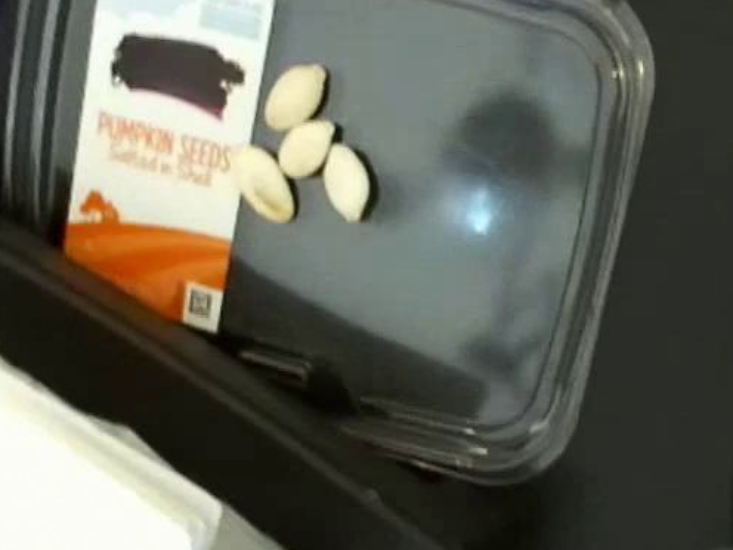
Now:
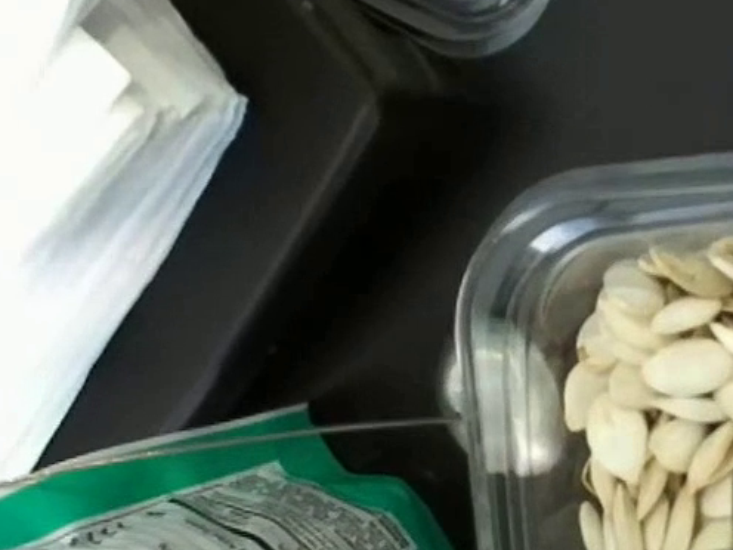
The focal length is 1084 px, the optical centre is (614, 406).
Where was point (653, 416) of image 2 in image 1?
out of view
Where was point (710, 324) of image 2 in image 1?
out of view
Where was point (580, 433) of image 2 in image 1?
out of view
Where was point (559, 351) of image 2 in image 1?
out of view
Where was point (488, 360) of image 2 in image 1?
out of view
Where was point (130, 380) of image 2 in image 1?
out of view
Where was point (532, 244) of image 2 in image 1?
out of view
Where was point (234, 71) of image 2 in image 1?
out of view
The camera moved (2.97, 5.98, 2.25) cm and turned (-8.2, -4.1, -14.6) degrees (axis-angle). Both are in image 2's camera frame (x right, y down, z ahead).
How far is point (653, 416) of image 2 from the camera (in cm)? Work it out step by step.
Same point in image 1: out of view, so can't triangulate
Estimated depth: about 22.3 cm
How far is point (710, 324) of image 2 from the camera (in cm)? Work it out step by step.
Same point in image 1: out of view, so can't triangulate
Estimated depth: about 20.8 cm
